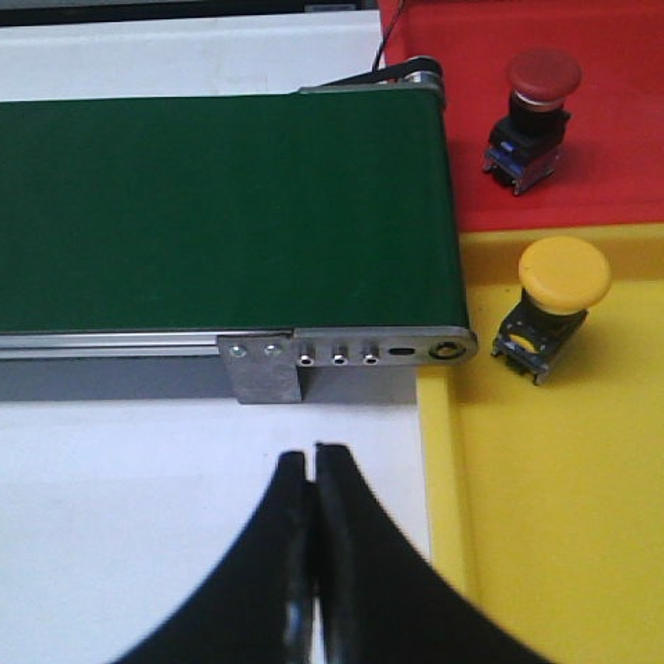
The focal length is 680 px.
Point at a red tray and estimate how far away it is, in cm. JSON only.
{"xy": [661, 127], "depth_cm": 44.0}
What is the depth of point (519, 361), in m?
0.337
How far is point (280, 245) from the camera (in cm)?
32.0
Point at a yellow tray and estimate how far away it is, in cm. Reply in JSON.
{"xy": [594, 491], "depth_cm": 32.0}
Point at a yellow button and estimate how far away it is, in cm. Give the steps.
Pixel: (563, 270)
Edge pixels: (524, 287), (606, 259)
Size in the image = sqrt((606 - 524)^2 + (287 - 259)^2) = 87 px
Physical size: about 3.8 cm
Distance from the camera = focal length * physical size / size in the image = 680 * 3.8 / 87 = 29.7 cm
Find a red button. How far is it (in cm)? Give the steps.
Pixel: (544, 75)
Edge pixels: (508, 75), (581, 75)
Size in the image = 581 - 508 = 73 px
Physical size: about 3.7 cm
Distance from the camera = focal length * physical size / size in the image = 680 * 3.7 / 73 = 34.5 cm
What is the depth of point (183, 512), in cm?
32.9
